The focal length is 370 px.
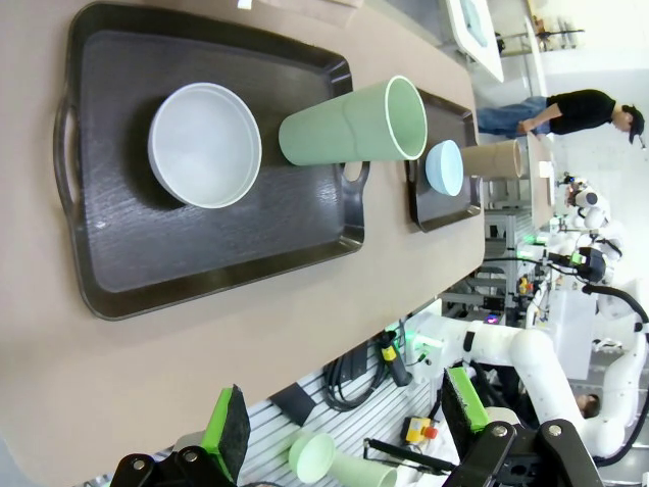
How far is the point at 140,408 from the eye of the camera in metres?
0.32

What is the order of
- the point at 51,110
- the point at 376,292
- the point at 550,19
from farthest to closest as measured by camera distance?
the point at 550,19
the point at 376,292
the point at 51,110

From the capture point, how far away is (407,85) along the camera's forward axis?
0.36 metres

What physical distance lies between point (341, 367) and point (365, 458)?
27.5 cm

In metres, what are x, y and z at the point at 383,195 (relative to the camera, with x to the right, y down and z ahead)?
(0.107, -0.087, 0.664)

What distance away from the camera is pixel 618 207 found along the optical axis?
120.02 inches

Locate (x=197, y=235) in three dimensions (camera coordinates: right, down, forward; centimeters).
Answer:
(-13.4, -0.9, 37.7)

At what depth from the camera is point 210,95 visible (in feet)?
1.12

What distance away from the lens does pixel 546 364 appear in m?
0.76

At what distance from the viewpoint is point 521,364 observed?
0.81 meters

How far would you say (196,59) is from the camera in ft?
1.18

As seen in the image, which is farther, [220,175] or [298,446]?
[298,446]

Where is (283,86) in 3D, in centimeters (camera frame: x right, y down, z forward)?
(-5.5, -21.3, 46.9)

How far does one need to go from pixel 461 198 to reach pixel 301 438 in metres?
0.68

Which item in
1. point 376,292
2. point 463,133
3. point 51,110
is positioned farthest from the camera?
point 463,133

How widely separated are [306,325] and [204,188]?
0.28 m

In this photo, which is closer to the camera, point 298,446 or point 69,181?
point 69,181

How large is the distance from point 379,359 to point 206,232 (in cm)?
66.9

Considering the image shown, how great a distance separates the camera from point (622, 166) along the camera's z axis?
2966 millimetres

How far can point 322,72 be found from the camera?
0.51 m

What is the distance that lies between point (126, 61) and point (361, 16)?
467 millimetres

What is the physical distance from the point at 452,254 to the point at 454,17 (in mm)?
1043

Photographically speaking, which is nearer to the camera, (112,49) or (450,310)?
(112,49)
